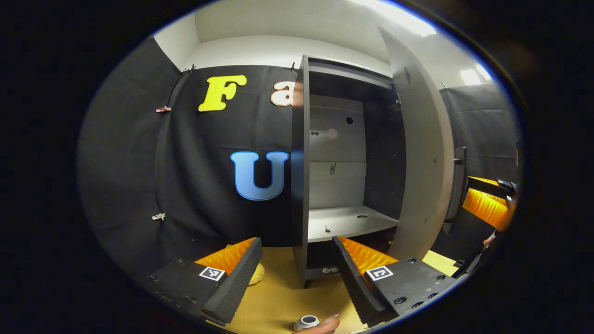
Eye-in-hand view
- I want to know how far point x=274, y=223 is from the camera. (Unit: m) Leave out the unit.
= 0.821
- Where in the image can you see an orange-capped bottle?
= Orange-capped bottle not found.
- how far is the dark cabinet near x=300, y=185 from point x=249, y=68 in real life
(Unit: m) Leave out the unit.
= 0.993
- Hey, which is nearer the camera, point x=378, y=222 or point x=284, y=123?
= point x=378, y=222
